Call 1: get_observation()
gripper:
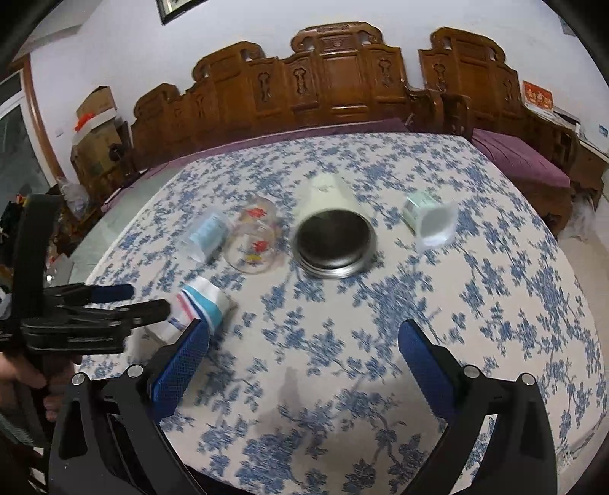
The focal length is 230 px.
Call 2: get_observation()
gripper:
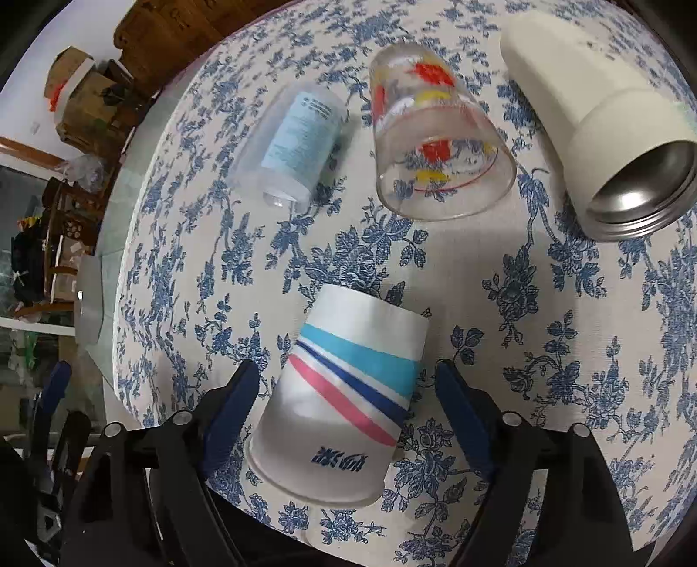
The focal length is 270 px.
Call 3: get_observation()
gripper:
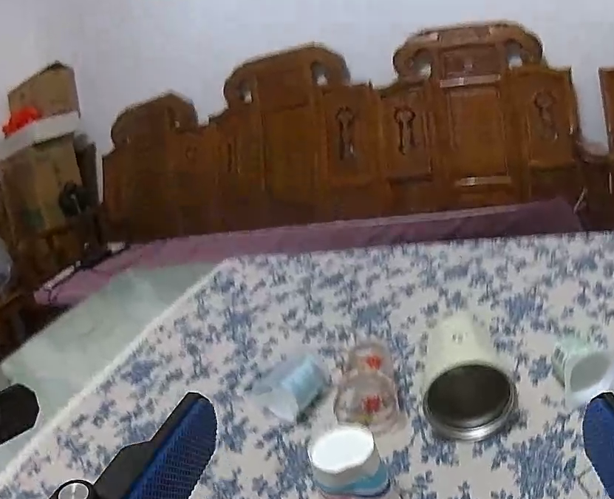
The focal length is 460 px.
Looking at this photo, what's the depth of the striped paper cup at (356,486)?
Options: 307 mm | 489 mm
307 mm
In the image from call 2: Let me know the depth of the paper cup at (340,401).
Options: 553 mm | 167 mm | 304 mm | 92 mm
92 mm
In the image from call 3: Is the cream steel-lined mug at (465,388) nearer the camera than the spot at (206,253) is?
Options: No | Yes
Yes
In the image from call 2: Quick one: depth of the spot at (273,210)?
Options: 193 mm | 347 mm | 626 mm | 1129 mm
193 mm
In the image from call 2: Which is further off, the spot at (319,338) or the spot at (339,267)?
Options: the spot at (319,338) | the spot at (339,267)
the spot at (339,267)
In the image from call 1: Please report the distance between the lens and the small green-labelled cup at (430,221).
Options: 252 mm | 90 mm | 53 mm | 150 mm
252 mm
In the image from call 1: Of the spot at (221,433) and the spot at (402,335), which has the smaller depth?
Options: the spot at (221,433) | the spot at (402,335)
the spot at (402,335)
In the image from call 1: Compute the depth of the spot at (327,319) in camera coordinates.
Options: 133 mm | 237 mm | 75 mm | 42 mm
237 mm
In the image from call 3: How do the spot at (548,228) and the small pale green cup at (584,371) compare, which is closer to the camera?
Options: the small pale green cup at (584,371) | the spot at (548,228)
the small pale green cup at (584,371)
